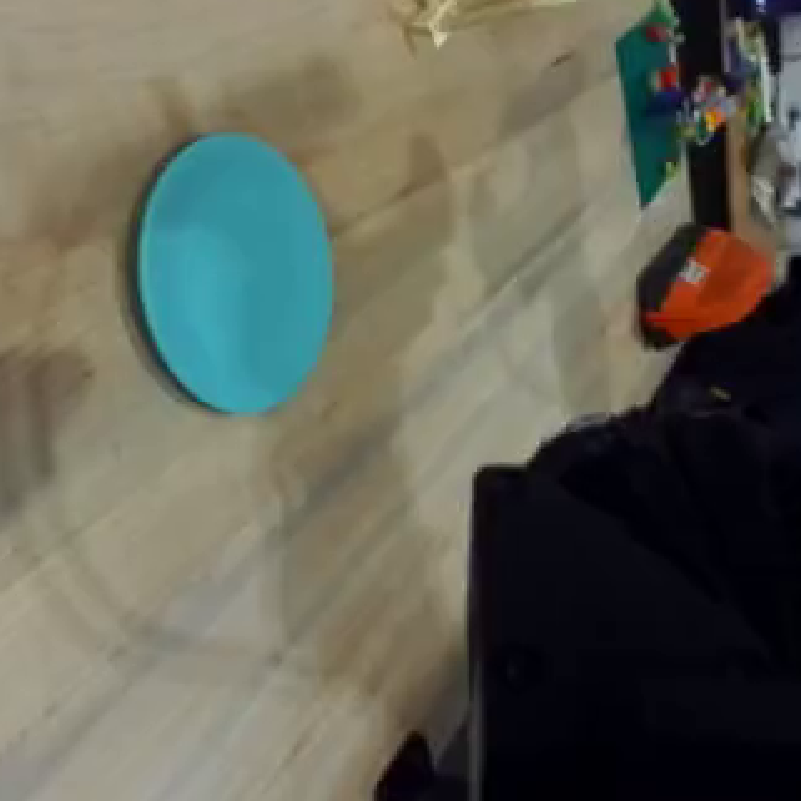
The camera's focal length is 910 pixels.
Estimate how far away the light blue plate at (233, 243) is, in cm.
37.2
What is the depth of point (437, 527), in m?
0.531
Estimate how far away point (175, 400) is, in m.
0.352
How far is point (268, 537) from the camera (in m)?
0.399
